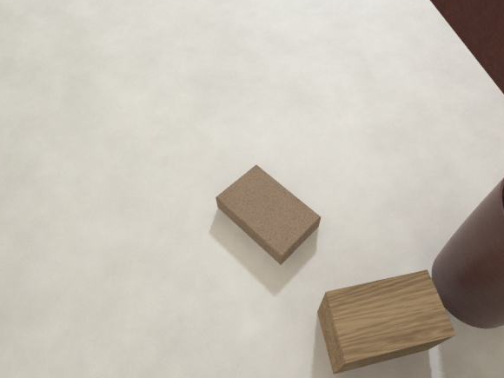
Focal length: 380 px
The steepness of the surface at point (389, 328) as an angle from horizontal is 0°.
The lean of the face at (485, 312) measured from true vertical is 2°.
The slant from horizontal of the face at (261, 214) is 0°.
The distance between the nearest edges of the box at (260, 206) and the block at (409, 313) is 5 centimetres.
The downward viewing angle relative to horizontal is 58°.
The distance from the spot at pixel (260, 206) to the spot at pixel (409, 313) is 15 centimetres.
